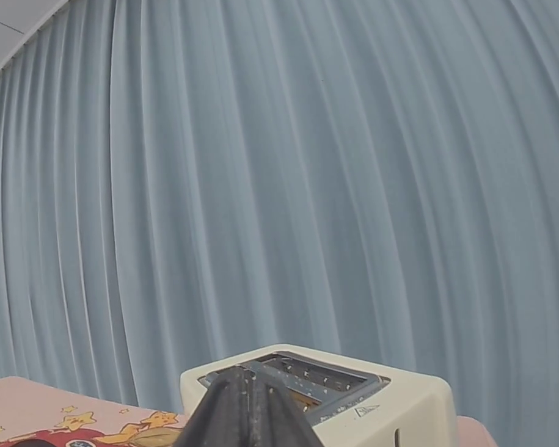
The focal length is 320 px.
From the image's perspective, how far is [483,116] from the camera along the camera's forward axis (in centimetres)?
80.7

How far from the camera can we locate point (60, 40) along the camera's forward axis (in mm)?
1557

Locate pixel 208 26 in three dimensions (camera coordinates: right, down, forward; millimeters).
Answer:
(-276, -803, 1135)

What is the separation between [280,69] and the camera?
1.00 meters

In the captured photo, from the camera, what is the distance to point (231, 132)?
3.477 ft

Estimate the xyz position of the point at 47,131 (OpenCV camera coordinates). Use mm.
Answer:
(-1324, -526, 1501)

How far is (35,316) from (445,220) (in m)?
2.04

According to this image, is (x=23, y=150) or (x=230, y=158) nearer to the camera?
(x=230, y=158)

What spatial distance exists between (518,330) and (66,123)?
2.08m

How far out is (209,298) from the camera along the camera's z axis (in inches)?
41.35

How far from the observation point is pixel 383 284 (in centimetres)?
88.0

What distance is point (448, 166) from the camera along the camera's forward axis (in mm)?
837

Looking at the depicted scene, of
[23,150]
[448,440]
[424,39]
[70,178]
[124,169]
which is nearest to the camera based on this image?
[448,440]

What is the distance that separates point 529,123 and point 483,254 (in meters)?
0.40

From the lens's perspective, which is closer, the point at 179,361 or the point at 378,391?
the point at 378,391

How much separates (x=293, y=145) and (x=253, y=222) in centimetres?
27.8

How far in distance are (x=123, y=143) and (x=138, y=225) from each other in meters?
0.36

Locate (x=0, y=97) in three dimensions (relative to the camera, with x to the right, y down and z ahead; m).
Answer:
(-2.229, -1.012, 1.867)

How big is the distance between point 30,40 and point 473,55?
275.9 centimetres

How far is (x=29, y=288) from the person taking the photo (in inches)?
59.44

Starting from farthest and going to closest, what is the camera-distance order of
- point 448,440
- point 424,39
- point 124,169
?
point 124,169 → point 424,39 → point 448,440

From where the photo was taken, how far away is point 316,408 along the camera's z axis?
0.18m

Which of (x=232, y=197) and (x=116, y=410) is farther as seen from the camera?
(x=232, y=197)
